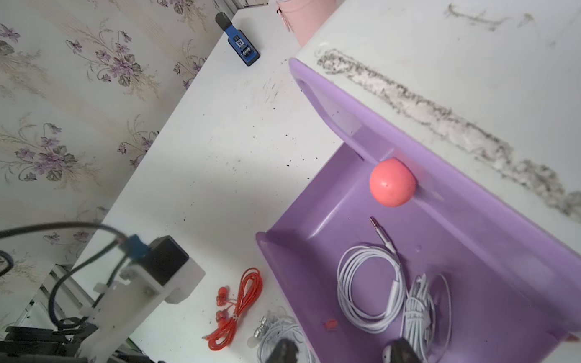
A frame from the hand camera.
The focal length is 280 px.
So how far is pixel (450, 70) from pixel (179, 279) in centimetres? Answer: 23.3
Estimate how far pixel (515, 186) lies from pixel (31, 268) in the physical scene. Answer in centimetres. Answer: 82.0
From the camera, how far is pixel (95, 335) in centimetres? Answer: 20.5
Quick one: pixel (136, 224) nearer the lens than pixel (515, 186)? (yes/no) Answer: No
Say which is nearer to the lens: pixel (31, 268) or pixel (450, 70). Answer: pixel (450, 70)
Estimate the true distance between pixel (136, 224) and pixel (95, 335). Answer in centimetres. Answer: 42.0
